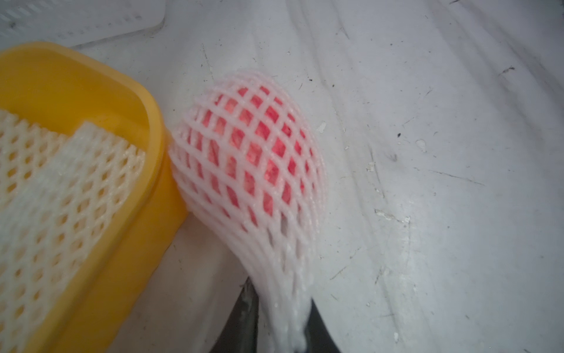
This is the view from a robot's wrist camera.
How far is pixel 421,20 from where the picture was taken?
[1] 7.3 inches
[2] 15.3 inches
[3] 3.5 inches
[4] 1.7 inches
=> 1
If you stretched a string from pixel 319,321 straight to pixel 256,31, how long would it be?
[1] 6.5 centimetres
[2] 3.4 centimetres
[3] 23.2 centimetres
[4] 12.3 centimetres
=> 3
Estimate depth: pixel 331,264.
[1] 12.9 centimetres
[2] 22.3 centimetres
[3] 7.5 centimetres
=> 1
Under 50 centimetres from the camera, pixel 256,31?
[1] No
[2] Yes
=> 2
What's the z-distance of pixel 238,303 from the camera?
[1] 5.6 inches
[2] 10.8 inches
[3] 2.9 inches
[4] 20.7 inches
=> 3
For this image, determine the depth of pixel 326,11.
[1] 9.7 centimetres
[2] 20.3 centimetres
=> 2
